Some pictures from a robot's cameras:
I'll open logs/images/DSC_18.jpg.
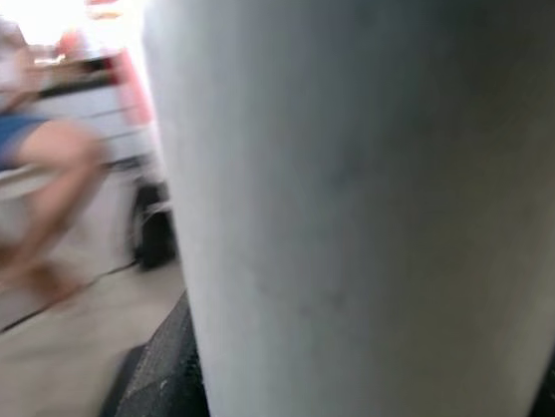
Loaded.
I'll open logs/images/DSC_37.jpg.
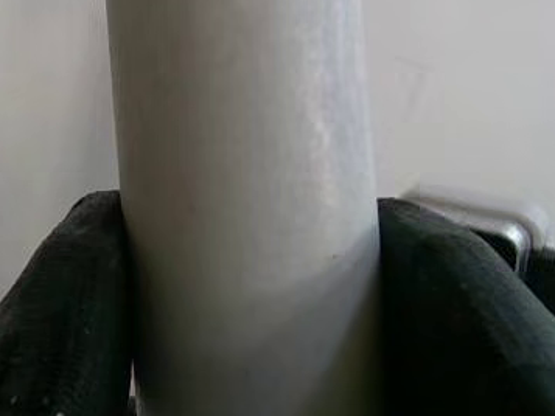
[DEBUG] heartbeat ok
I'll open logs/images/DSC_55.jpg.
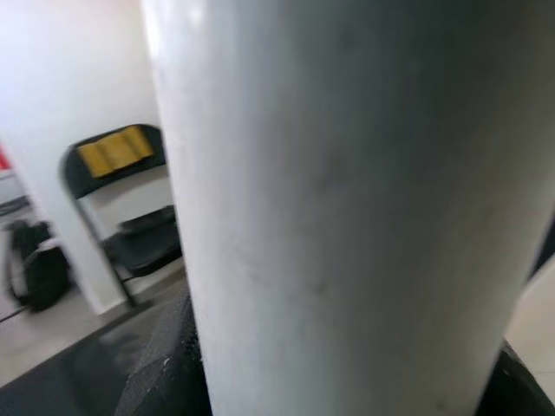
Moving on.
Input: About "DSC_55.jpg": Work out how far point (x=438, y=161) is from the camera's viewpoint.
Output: 4.3 cm.
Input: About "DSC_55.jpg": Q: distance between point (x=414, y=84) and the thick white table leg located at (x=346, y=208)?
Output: 1.7 cm.
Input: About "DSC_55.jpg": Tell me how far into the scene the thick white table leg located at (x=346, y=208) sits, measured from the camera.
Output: 4.6 cm.
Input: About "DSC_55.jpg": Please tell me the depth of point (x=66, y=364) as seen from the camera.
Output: 25.0 cm.
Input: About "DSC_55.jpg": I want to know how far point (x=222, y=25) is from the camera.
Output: 4.2 cm.
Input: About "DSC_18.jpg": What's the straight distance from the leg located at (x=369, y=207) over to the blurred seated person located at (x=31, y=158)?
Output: 109.5 cm.
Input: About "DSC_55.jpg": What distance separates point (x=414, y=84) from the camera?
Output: 4.0 cm.
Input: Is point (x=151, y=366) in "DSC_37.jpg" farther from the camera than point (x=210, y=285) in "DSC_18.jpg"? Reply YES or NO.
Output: YES.
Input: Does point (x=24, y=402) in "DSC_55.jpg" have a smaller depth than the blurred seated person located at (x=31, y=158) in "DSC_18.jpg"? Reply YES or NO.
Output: YES.
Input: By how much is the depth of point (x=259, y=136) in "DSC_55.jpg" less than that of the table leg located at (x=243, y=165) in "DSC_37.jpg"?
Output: 2.8 cm.
